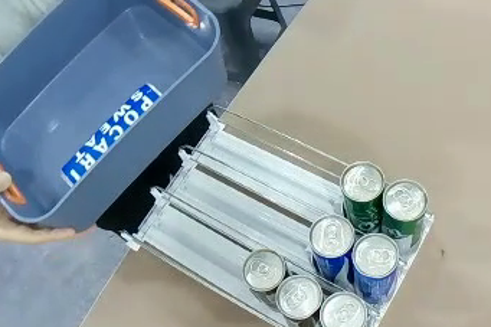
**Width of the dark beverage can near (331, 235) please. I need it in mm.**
approx. 45 millimeters

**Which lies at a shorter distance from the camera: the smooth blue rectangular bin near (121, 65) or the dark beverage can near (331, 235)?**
the dark beverage can

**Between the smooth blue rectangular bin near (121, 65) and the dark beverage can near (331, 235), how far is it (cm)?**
approx. 37.0 centimeters

